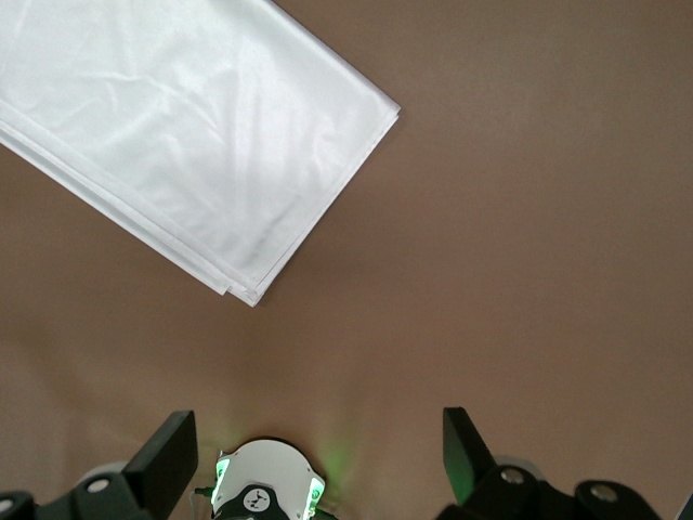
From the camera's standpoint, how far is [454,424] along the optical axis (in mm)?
136

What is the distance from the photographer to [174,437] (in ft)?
0.432

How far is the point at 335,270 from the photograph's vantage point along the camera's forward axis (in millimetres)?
543

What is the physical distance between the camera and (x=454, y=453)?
0.441 ft

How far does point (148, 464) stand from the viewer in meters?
0.115

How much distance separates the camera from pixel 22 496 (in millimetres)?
100

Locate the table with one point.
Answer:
[321, 450]

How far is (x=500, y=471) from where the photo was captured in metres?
0.107

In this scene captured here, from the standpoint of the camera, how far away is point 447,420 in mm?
141
